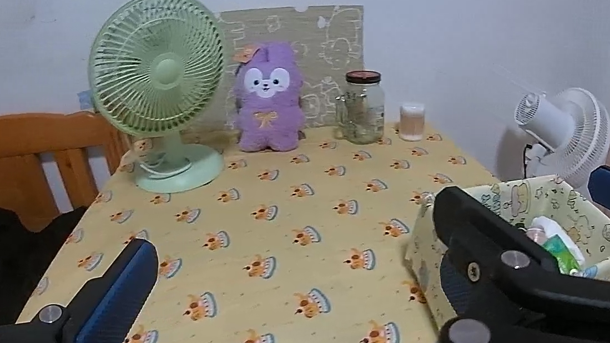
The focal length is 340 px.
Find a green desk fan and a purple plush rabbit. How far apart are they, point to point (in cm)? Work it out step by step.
Green desk fan: pixel (160, 79), depth ≈ 43.7 cm
Purple plush rabbit: pixel (268, 104), depth ≈ 65.4 cm
Difference in the image plane ≈ 13.3 cm
Depth difference = 65.4 - 43.7 = 21.7 cm
Distance = sqrt(difference in the image plane^2 + depth difference^2) = sqrt(13.3^2 + 21.7^2) = 25.5 cm
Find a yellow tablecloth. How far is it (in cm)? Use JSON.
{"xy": [271, 228], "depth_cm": 44.9}
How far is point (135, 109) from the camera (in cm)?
44.3
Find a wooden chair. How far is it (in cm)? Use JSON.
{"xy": [16, 156], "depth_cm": 69.1}
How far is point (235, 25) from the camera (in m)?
0.69
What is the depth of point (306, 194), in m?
0.52
